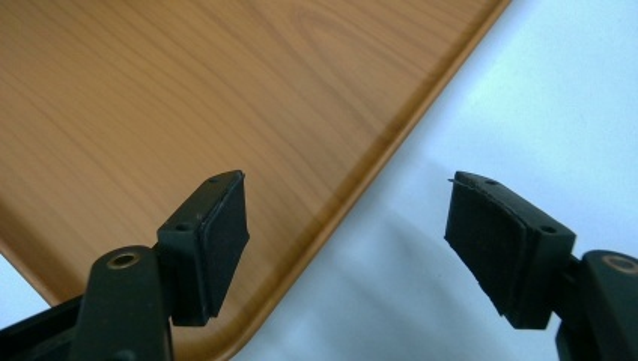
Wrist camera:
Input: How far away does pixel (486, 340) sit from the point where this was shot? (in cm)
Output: 11.5 centimetres
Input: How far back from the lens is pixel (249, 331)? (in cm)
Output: 11.3 centimetres
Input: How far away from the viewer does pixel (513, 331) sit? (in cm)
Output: 11.6 centimetres
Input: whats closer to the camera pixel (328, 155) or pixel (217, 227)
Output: pixel (217, 227)
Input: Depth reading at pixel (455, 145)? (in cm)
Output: 13.3 centimetres
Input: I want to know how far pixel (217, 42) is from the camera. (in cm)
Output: 14.6 centimetres
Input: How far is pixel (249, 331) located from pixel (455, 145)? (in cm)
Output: 10.6 centimetres
